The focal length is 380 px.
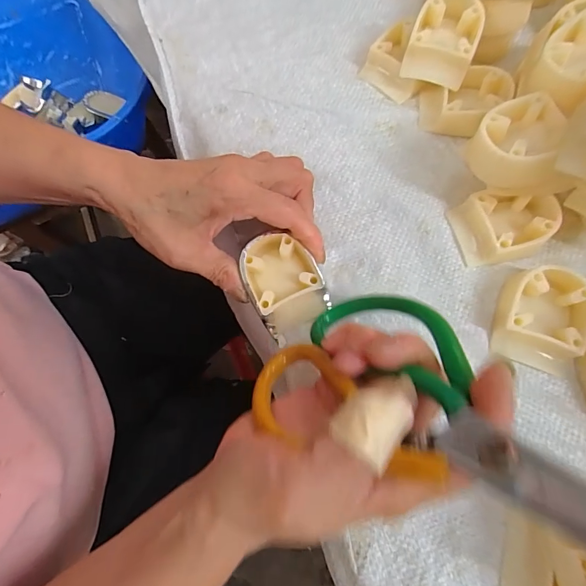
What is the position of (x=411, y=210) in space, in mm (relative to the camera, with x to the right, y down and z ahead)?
(84, -58, 266)

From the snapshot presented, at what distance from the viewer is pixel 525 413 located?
0.221 metres

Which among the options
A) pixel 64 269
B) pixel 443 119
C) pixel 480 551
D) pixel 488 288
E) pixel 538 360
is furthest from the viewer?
pixel 64 269

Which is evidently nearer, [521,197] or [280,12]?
[521,197]

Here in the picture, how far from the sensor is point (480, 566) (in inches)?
7.90

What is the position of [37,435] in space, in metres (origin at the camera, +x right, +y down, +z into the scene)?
(-0.142, 0.079, 0.209)

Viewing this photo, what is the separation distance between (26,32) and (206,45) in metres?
0.606

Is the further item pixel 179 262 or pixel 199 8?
pixel 199 8

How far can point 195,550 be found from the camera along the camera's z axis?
15.4cm

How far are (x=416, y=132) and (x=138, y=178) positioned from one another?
0.670 ft

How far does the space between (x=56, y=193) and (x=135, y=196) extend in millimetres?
60

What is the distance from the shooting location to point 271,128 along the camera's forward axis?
0.289 m

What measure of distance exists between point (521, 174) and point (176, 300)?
31.4cm

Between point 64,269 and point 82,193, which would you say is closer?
point 82,193

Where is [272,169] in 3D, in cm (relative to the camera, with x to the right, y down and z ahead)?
(-1.2, -7.6, 23.1)

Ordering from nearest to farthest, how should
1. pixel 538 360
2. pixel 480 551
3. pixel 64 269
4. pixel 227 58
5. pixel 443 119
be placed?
pixel 480 551
pixel 538 360
pixel 443 119
pixel 227 58
pixel 64 269

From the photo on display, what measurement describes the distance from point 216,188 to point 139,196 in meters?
0.046

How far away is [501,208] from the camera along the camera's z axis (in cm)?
25.9

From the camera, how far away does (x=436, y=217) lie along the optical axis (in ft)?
0.866

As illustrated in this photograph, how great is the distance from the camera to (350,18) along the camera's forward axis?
0.322m

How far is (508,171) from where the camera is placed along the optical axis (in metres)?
0.221

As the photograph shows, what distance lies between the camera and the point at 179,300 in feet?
1.278

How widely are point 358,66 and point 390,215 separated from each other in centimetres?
13.4
